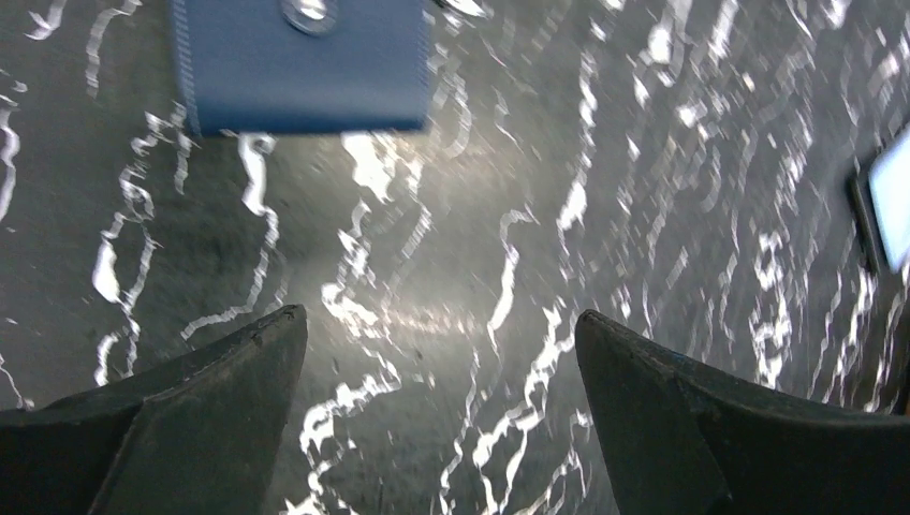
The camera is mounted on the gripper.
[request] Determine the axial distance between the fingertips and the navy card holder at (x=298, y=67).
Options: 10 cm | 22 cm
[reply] 10 cm
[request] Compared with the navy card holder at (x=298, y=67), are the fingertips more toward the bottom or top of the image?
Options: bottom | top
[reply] bottom
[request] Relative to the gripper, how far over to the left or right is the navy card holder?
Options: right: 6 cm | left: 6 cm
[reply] left: 6 cm
